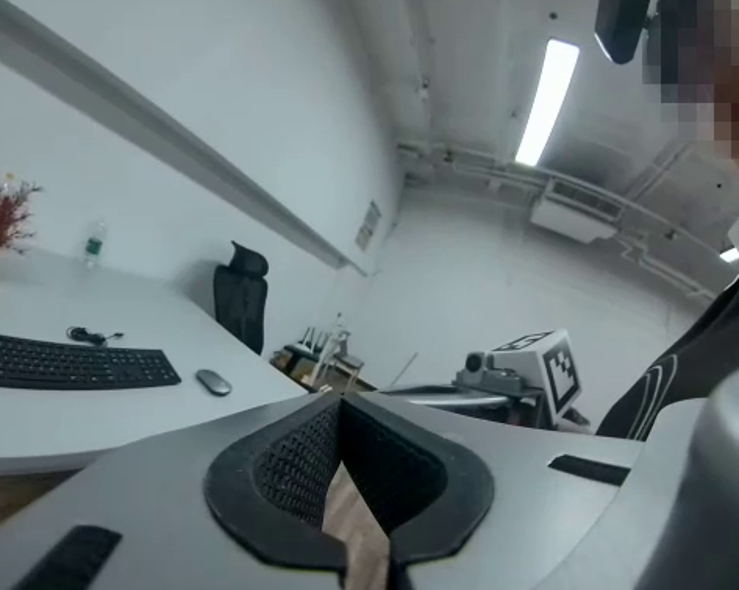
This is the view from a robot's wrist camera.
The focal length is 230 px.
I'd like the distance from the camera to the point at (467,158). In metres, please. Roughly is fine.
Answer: Estimated at 2.54 metres.
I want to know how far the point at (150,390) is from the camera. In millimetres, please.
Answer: Roughly 345 millimetres from the viewpoint.
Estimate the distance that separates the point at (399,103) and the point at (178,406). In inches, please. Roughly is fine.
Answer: Around 112 inches.
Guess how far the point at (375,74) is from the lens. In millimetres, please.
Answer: Roughly 1700 millimetres.
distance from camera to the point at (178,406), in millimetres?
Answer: 361 millimetres from the camera.
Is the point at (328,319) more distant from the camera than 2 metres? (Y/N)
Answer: Y
